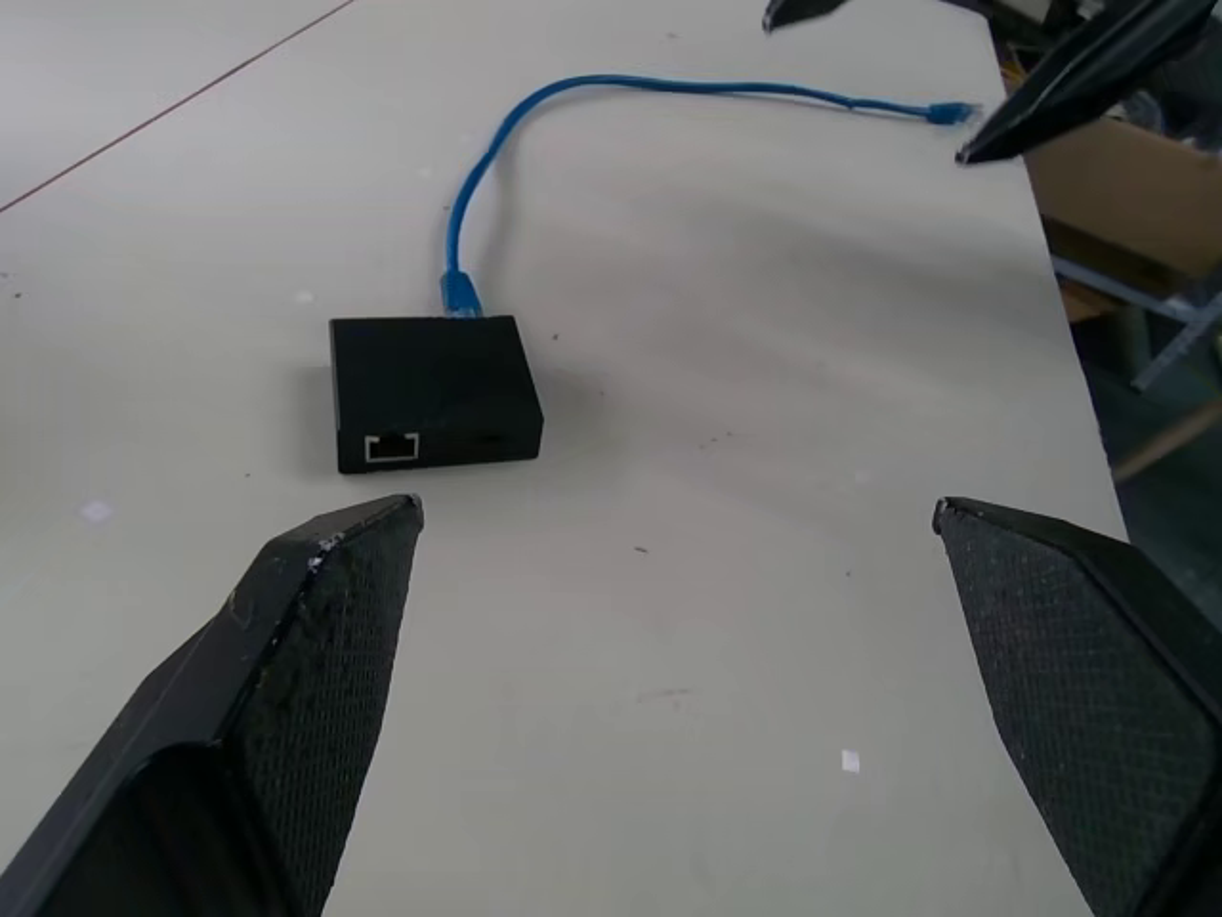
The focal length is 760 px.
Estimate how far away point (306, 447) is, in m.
0.202
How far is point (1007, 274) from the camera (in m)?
0.335
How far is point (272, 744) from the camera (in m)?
0.061
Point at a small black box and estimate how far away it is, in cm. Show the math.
Location: (430, 390)
Edge pixels: (334, 397), (532, 385)
Size in the image = √((532 − 334)² + (397 − 385)²) = 198 px
Real size ≈ 5.3 cm
Depth = focal length × real size ÷ size in the image = 760 × 5.3 ÷ 198 = 20.3 cm
